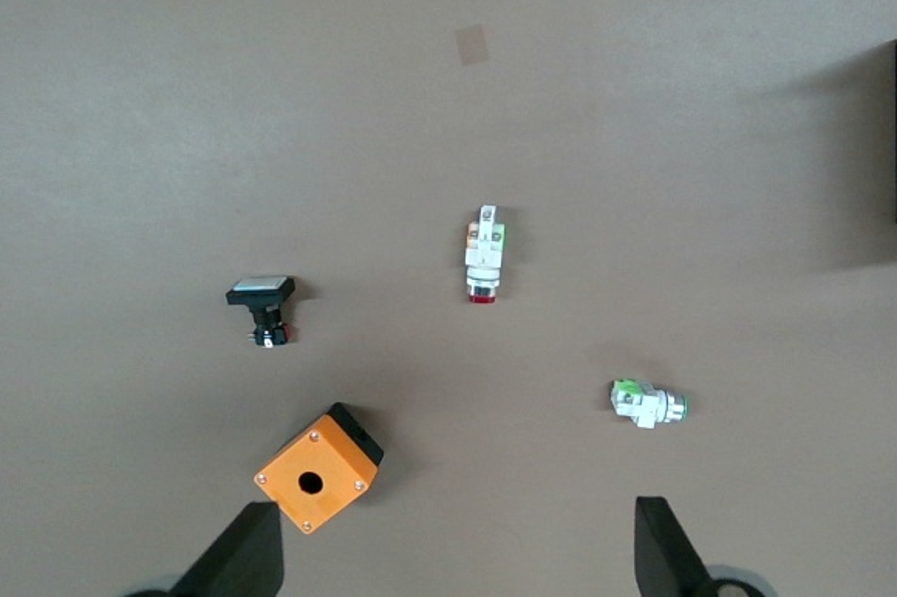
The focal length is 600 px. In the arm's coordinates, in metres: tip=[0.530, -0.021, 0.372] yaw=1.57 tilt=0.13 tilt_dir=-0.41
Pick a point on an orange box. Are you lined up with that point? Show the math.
Orange box: pixel (325, 469)
Going straight down, the gripper lands at: (510, 267)
Gap right in the picture ≈ -0.161 m
Gap up in the picture ≈ -0.164 m
Picture right, in the arm's axes = (cos(yaw), sin(yaw)) = (cos(1.57), sin(1.57)) = (0.001, 1.000)
Picture up, in the arm's axes = (-sin(yaw), cos(yaw)) = (-1.000, 0.001)
Move = gap right × picture right + gap up × picture up = -0.161 × (0.001, 1.000) + (-0.164) × (-1.000, 0.001) = (0.164, -0.161) m
New position = tip + move = (0.530, -0.021) + (0.164, -0.161) = (0.694, -0.182) m
Distance to move = √(0.164² + (-0.161)²) = 0.230 m
Lined up (within 0.02 m)? 0.230 ≥ 0.02, so no
